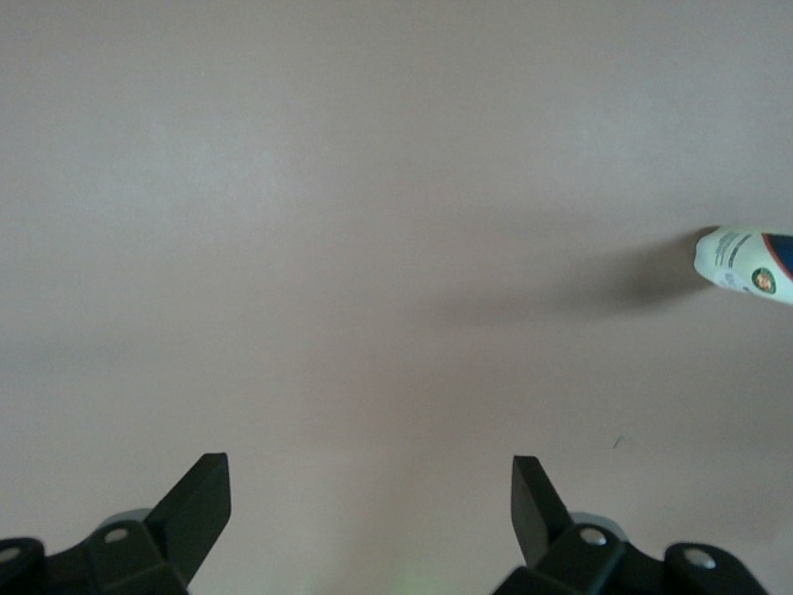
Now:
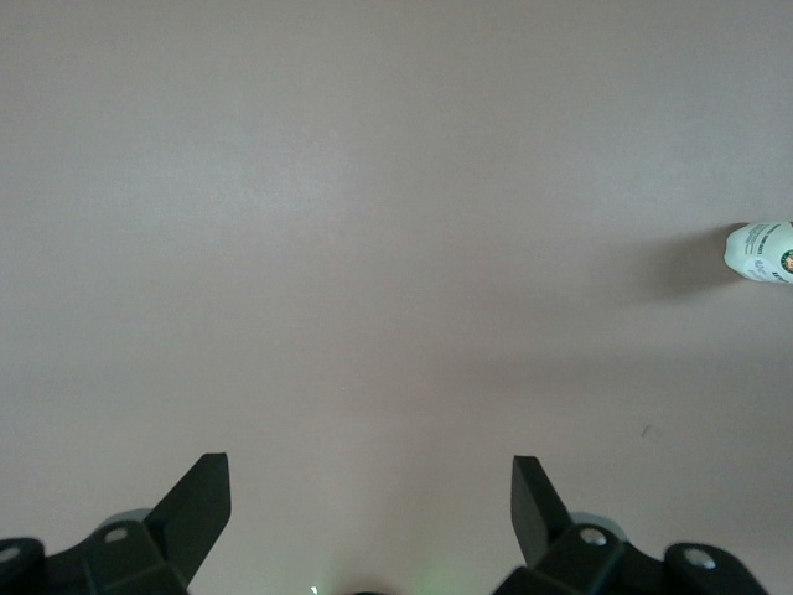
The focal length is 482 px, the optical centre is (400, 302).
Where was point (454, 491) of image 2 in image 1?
[426, 515]
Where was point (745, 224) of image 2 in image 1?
[715, 229]
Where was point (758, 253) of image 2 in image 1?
[729, 266]
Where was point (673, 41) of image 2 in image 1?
[637, 33]
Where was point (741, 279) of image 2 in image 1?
[712, 287]
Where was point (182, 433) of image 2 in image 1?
[138, 480]
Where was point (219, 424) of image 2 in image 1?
[177, 468]
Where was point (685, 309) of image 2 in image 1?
[655, 319]
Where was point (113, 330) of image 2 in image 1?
[48, 381]
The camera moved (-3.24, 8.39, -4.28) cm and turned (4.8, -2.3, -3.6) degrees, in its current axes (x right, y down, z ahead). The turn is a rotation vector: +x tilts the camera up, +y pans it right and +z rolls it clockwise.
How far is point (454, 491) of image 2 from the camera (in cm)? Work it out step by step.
In image 1: (426, 515)
Lens distortion: small
With the camera's turn undone = (426, 515) rotated by (-4.8, 2.3, 3.6) degrees = (432, 568)
Disparity in y = 568 − 491 = 77 px
Pixels from centre = 568 − 302 = 266 px
Depth = (focal length × move down − pixels from centre × move ahead) ÷ disparity = (482 × 8.39 − 266 × (-4.28)) ÷ 77 = (4043.98 − (-1138.48)) ÷ 77 = 5182.46 ÷ 77 = 67.3 cm
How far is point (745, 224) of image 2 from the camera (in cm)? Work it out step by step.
In image 1: (715, 229)
Lens distortion: small
With the camera's turn undone = (715, 229) rotated by (-4.8, 2.3, 3.6) degrees = (744, 289)
Disparity in y = 289 − 224 = 65 px
Pixels from centre = 289 − 302 = -13 px
Depth = (focal length × move down − pixels from centre × move ahead) ÷ disparity = (482 × 8.39 − (-13) × (-4.28)) ÷ 65 = (4043.98 − 55.64) ÷ 65 = 3988.34 ÷ 65 = 61.4 cm
